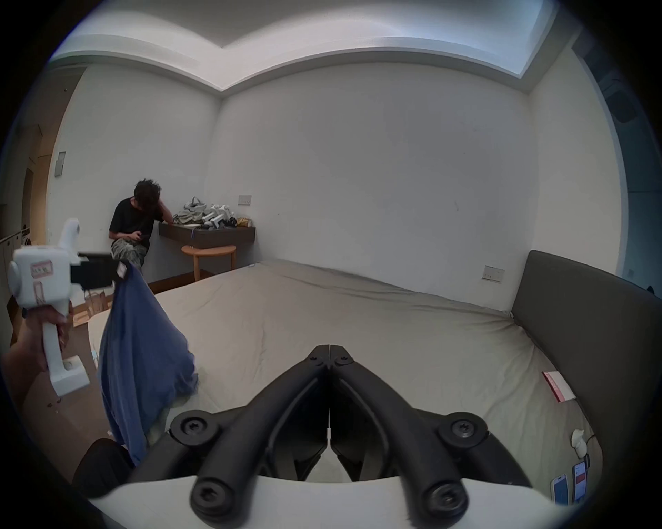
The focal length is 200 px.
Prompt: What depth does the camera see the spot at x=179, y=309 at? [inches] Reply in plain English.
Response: The range from the camera to the spot at x=179, y=309 is 26.7 inches.

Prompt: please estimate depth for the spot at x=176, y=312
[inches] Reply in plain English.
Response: The depth of the spot at x=176, y=312 is 25.5 inches.

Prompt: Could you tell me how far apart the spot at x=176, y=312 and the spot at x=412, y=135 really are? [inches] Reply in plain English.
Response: Measured point to point, the spot at x=176, y=312 and the spot at x=412, y=135 are 68.0 inches apart.

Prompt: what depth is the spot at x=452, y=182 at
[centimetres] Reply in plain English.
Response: Looking through the camera, the spot at x=452, y=182 is about 108.4 centimetres away.

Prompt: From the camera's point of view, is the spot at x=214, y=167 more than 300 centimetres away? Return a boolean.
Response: false

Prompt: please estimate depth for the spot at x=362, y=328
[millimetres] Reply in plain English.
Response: The spot at x=362, y=328 is at a depth of 797 millimetres.

